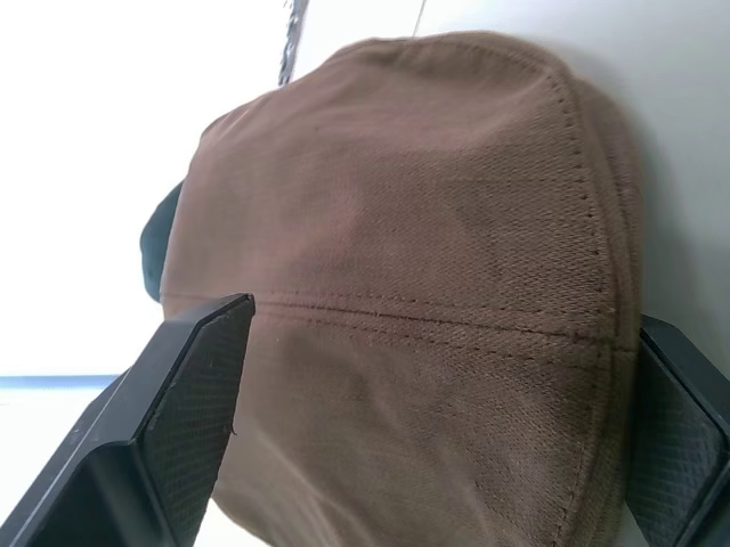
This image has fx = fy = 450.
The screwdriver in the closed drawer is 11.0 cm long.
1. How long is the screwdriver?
11.0 cm
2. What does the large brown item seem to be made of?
It seems to be made of woven fabric.
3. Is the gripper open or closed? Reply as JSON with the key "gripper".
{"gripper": "open"}
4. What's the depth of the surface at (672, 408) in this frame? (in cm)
Roughly 6.8 cm.
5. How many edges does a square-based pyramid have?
Eight edges
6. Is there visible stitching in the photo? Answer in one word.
Yes
